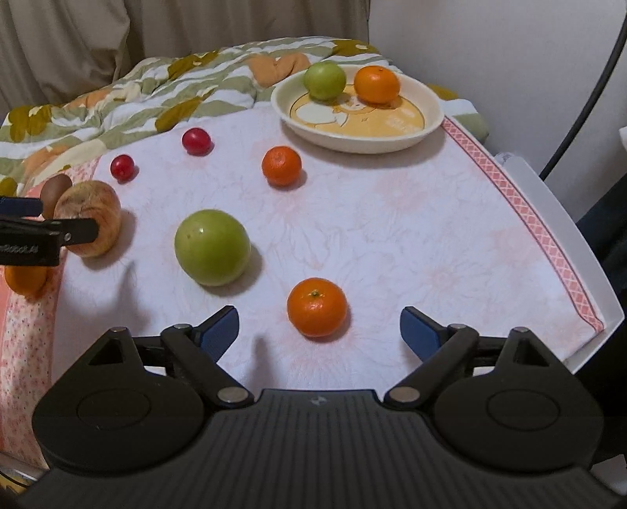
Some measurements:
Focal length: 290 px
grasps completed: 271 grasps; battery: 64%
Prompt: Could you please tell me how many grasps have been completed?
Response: So far, 271 grasps have been completed.

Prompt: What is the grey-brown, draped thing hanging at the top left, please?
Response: It looks like a curtain.

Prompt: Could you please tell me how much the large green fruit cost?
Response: The photo can't show that.

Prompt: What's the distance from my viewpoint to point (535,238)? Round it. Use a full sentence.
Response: From the viewpoint of this photo, point (535,238) is 21 cm away.

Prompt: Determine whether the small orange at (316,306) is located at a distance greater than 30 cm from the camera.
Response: No

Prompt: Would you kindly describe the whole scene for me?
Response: A dark gripper with two blue-tipped fingers faces a table covered by a pale cloth with a pink patterned border. Various fruits are spread over the cloth, and two more sit in a pale dish near the back. Behind the table are a leafy-patterned fabric, a grey-brown curtain and a plain light wall.

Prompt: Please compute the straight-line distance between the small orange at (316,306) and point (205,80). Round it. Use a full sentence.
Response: The Euclidean distance from the small orange at (316,306) to point (205,80) measures 94 cm.

